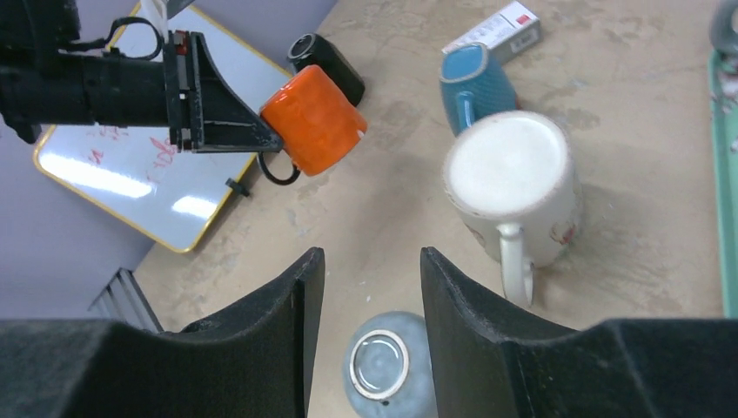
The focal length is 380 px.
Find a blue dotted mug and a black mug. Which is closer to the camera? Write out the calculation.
Blue dotted mug: at (478, 91), depth ≈ 37.0 cm
Black mug: at (313, 51), depth ≈ 52.4 cm
Comparison: 37.0 < 52.4
Answer: blue dotted mug
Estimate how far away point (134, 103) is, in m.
0.307
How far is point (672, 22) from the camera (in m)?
0.398
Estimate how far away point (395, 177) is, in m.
0.490
